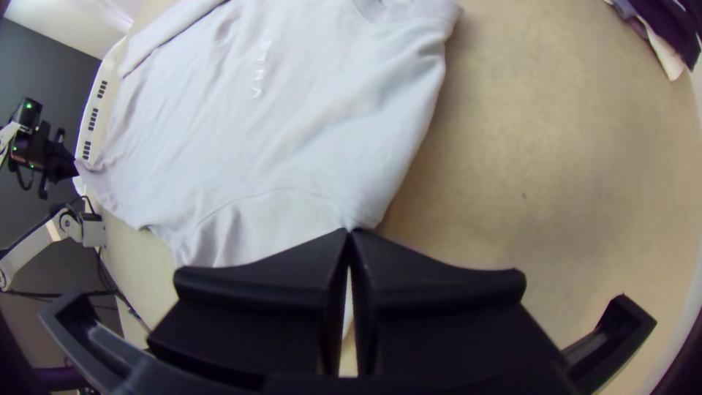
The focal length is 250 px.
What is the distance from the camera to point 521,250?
0.12 metres

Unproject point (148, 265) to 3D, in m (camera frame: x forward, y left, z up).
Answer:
(0.232, 0.269, -0.130)

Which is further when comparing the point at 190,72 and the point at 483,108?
the point at 190,72

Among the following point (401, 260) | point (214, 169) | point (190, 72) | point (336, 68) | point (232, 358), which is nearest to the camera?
point (232, 358)

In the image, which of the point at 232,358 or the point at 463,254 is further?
the point at 463,254

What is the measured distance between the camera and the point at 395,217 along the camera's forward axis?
0.15 m

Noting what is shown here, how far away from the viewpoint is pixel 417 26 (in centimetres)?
14.3

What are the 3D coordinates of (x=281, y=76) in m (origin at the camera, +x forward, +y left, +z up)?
(0.188, 0.057, 0.074)

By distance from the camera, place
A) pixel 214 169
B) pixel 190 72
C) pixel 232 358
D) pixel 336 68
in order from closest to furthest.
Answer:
pixel 232 358
pixel 336 68
pixel 214 169
pixel 190 72

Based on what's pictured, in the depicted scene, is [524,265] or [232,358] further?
[524,265]

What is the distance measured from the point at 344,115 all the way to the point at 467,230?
10.4 centimetres

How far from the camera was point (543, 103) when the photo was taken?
12.3 cm

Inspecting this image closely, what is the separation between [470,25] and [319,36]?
11.7 centimetres

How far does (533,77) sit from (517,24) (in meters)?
0.05

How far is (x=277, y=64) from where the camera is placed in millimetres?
191

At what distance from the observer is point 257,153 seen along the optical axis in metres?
0.18

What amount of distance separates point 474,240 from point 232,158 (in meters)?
0.19

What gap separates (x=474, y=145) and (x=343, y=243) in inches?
3.97

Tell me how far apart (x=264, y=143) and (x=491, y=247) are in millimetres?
172

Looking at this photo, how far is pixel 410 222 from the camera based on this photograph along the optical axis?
14.3cm

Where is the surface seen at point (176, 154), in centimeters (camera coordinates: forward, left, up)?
(22.4, 19.0, 1.4)

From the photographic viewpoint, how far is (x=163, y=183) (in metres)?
0.23

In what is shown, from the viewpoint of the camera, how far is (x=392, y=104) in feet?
0.47
